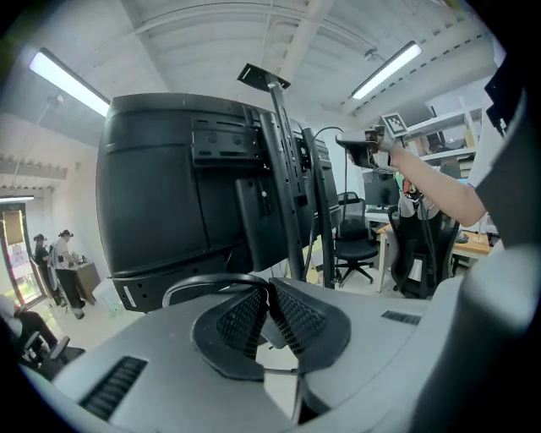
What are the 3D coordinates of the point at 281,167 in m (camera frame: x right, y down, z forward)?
(0.041, -0.137, 0.364)

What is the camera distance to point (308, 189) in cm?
57.4

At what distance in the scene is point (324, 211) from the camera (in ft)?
1.669

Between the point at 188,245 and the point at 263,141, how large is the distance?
38.5cm

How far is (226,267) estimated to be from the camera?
0.363 m

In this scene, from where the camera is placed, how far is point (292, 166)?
1.500 ft

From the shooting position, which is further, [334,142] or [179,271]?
[334,142]

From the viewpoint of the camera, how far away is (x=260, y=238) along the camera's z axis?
427 mm

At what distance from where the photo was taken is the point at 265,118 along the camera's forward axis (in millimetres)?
347

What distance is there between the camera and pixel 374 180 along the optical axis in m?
2.252

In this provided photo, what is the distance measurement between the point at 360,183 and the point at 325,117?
1.475 metres

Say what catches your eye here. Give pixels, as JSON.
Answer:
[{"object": "thin black cable", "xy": [208, 281]}]

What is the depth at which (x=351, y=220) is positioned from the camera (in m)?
1.730

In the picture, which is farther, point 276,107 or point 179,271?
point 276,107

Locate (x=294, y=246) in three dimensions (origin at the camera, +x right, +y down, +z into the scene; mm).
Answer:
(82, 104, 385)

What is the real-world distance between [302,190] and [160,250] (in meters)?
0.506

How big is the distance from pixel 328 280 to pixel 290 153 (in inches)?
23.22

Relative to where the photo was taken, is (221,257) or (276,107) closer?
(221,257)
